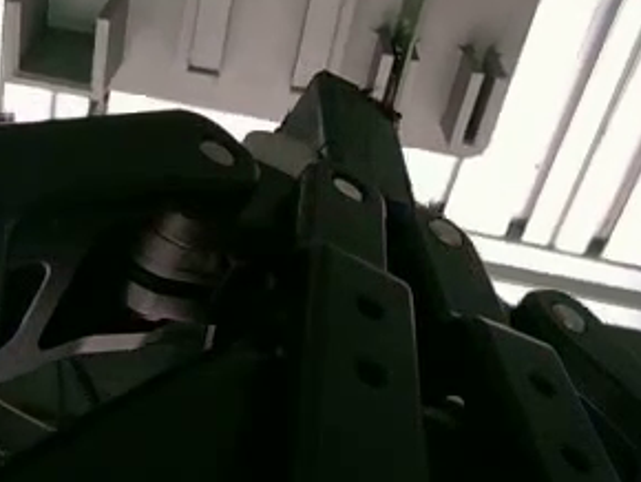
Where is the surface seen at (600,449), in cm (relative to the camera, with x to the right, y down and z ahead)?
(2.8, 2.1, 9.0)

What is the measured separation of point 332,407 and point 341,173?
53 millimetres

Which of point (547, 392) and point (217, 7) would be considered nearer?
point (547, 392)

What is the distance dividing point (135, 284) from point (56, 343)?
0.01 m

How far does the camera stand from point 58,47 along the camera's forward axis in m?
0.34

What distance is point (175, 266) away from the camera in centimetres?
11.0

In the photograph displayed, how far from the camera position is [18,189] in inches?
3.47

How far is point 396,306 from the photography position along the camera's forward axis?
98 mm

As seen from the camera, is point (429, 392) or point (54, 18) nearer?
point (429, 392)

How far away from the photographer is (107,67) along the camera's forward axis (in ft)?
1.06

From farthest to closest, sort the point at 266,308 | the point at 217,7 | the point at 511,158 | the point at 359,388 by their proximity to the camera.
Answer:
the point at 511,158 → the point at 217,7 → the point at 266,308 → the point at 359,388

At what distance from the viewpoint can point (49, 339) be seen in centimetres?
10.5

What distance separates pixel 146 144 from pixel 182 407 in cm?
3.9

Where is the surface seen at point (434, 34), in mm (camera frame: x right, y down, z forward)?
(46, -84, 352)

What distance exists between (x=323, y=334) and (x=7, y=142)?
4.0cm

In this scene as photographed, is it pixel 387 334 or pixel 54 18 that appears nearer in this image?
pixel 387 334

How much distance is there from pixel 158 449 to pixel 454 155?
0.32m

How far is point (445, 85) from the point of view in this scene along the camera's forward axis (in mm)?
364

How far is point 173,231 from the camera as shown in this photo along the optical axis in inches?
4.24

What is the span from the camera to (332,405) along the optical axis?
78mm

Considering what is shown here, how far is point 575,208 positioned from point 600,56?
7.5cm

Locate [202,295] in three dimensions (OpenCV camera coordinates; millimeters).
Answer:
(-15, 7, 113)

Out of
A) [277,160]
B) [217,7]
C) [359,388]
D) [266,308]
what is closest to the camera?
[359,388]
